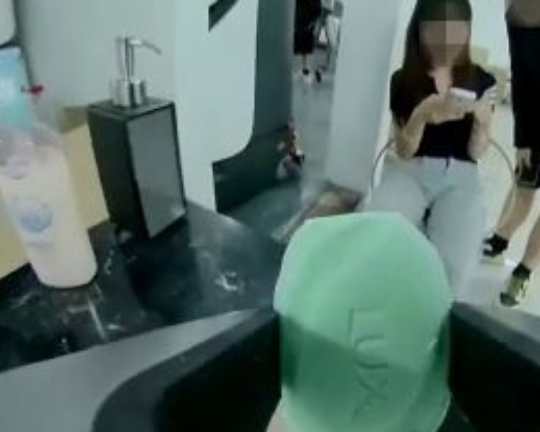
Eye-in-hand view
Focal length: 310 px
depth reading for the spot at pixel (167, 132) (cm) ... 30
farther-by the spot at pixel (215, 49) vs the black dispenser at (138, 165) (cm) ... 68
closer: the spot at pixel (317, 209) or the spot at pixel (270, 370) ... spot at pixel (270, 370)
viewer distance to the spot at pixel (365, 99) (cm) ... 122
greater camera distance (the spot at pixel (365, 284), the spot at pixel (121, 234)) ... spot at pixel (121, 234)
